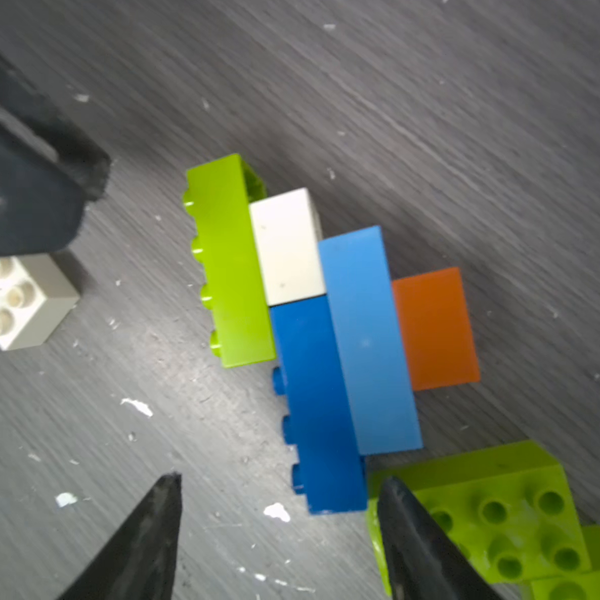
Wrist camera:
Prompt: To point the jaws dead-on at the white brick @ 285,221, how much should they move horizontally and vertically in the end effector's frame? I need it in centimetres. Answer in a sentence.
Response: Getting the TCP in line with the white brick @ 285,221 takes 0.8 centimetres left and 6.1 centimetres up.

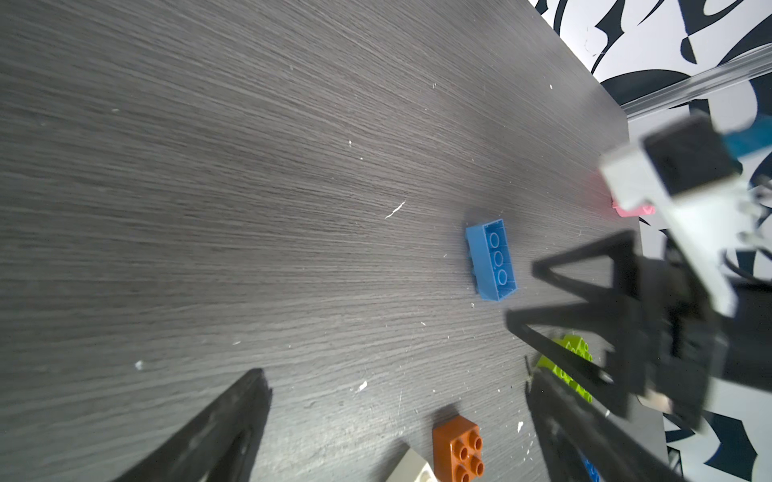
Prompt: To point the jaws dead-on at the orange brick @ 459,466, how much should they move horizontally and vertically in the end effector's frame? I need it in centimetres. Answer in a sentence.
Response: Getting the TCP in line with the orange brick @ 459,466 takes 4.7 centimetres right and 14.0 centimetres down.

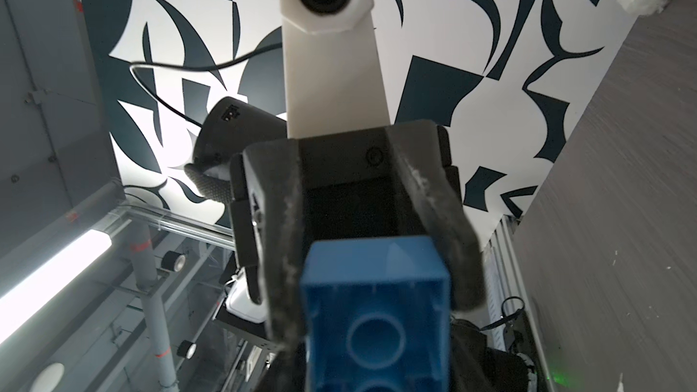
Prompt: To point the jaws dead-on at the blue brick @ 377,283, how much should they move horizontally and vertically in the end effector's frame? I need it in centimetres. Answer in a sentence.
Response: Getting the TCP in line with the blue brick takes 0.7 centimetres left and 3.0 centimetres up.

